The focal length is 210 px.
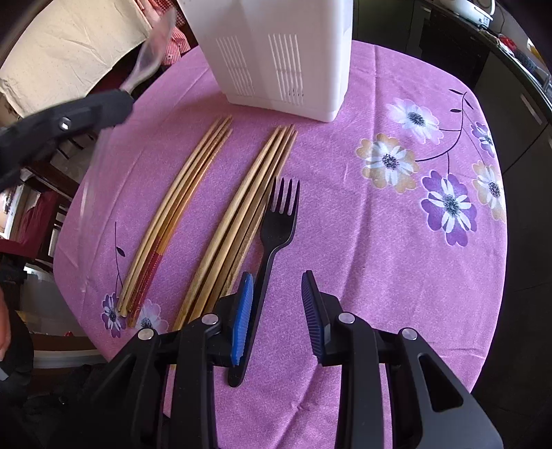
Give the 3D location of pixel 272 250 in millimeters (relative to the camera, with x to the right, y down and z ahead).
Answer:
(-1, 17, 157)

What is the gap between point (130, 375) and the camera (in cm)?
4.6

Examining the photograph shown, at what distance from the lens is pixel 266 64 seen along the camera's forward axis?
14.5cm

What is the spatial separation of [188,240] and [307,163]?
12.4 cm

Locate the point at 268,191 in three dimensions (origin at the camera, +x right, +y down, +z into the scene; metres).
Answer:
(-0.004, -0.030, 0.175)

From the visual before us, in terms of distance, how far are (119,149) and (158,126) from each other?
0.259 ft

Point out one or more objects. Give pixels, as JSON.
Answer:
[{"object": "counter", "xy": [512, 86]}]

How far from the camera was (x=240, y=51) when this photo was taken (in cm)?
13.8

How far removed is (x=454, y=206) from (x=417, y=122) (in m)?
0.103

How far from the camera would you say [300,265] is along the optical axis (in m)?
0.154

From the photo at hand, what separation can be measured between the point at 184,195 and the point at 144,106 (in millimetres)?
240

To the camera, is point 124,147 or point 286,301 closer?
point 286,301

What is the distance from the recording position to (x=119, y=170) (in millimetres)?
229

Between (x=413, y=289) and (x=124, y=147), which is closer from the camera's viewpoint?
(x=413, y=289)

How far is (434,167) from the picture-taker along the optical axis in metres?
0.158

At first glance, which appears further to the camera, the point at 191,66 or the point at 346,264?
the point at 191,66

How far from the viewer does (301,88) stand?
16.0 centimetres

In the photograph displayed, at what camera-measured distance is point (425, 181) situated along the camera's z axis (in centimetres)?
15.6
